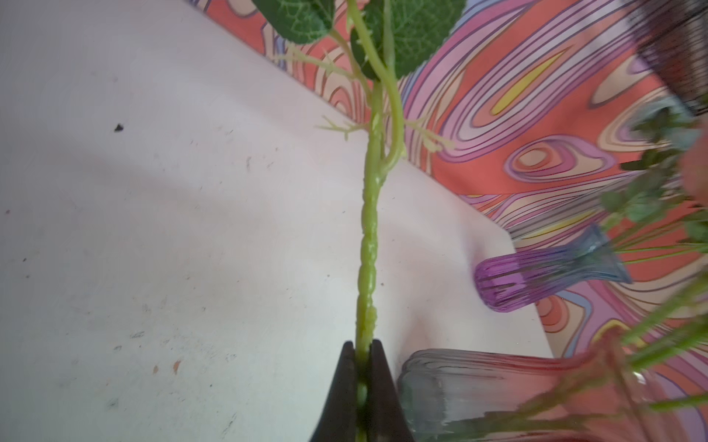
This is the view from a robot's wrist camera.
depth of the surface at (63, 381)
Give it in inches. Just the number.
6.0
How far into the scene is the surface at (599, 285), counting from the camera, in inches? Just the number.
25.5
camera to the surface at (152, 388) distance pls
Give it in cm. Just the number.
17.3
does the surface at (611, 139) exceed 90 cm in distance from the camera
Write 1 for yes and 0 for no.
0
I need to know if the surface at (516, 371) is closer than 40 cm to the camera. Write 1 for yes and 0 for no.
1
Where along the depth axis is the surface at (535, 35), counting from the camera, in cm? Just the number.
41.9
